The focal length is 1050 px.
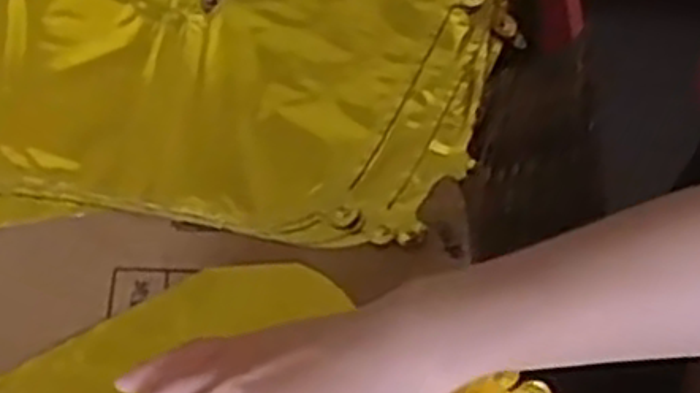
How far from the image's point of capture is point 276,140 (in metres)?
0.547

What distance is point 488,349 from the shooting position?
41.3 centimetres

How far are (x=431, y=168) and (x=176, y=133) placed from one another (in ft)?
0.439

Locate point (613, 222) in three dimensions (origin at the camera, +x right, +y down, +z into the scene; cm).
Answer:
(10.9, 1.1, 45.0)

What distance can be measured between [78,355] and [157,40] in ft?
0.616

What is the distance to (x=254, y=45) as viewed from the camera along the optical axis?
57.6 centimetres

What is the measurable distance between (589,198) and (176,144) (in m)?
0.430

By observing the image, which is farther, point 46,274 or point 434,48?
point 434,48

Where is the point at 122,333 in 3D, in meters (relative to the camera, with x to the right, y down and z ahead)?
(-0.106, 0.064, 0.485)

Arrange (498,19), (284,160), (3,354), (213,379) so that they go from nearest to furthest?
1. (213,379)
2. (3,354)
3. (284,160)
4. (498,19)

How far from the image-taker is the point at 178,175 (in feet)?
1.749

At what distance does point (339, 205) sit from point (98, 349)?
136 mm

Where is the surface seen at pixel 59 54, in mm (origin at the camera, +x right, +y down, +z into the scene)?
(-162, -79, 570)

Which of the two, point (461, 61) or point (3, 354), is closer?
point (3, 354)

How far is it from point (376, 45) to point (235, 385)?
0.237 metres

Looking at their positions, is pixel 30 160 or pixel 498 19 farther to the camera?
pixel 498 19

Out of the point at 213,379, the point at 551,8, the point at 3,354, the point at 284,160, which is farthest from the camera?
the point at 551,8

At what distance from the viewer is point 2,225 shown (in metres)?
0.510

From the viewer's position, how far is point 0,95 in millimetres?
550

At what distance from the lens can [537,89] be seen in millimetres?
904

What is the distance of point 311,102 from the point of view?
558 mm

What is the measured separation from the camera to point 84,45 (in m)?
0.573

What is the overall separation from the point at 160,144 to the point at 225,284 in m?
0.091
